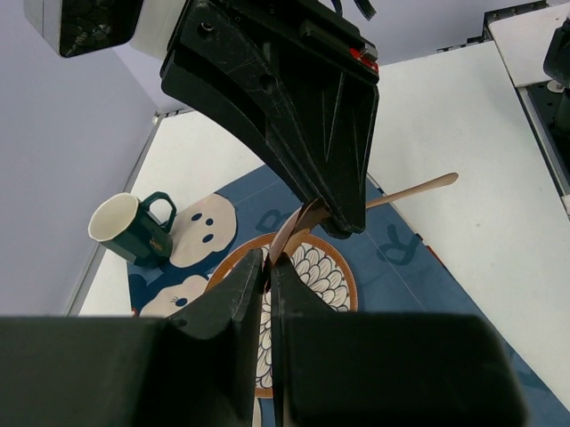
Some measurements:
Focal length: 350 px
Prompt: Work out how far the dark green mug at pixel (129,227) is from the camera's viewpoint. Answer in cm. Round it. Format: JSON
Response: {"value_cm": 48}

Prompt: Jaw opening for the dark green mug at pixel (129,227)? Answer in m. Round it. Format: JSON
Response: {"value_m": 0.12}

